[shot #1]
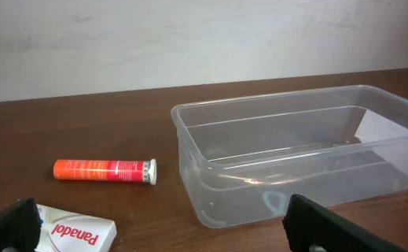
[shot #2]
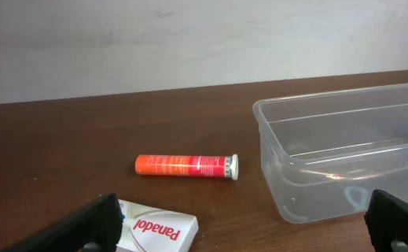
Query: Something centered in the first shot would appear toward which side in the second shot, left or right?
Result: right
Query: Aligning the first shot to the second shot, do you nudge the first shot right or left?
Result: right
